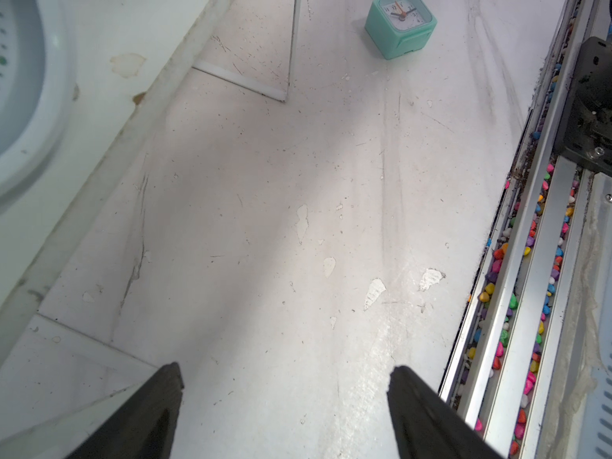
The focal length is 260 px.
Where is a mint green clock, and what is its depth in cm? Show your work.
Pixel: (401, 22)
Endpoints: (366, 29), (433, 29)
Size in pixels = 433 - 366 = 67 px
True size ~ 7.9 cm
Distance = focal length * true size / size in pixels = 260 * 7.9 / 67 = 30.7 cm
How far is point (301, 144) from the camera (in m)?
0.28
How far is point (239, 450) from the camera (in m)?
0.20
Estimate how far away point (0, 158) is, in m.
0.06
